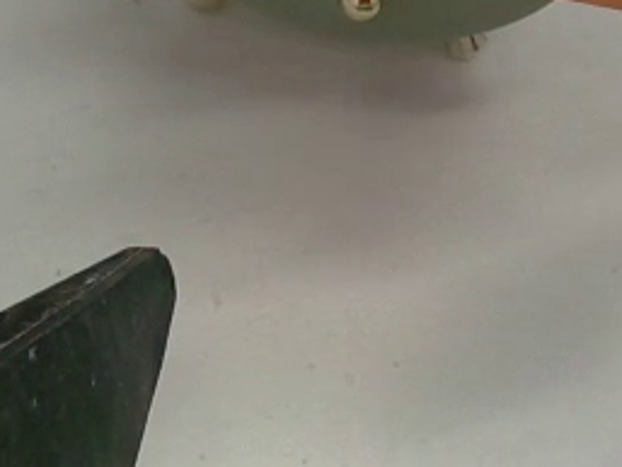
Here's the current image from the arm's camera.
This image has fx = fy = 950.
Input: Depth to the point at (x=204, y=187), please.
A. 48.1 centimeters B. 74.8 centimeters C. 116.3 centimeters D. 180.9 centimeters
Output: A
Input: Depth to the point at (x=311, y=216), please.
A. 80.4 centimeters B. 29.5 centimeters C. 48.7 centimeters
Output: C
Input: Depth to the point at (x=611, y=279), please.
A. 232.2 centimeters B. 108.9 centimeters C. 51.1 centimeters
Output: C
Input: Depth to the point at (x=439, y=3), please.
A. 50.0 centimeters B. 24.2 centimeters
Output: A
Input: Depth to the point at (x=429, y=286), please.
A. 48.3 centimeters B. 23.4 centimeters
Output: A
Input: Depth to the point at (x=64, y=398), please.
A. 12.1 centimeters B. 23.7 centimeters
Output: A
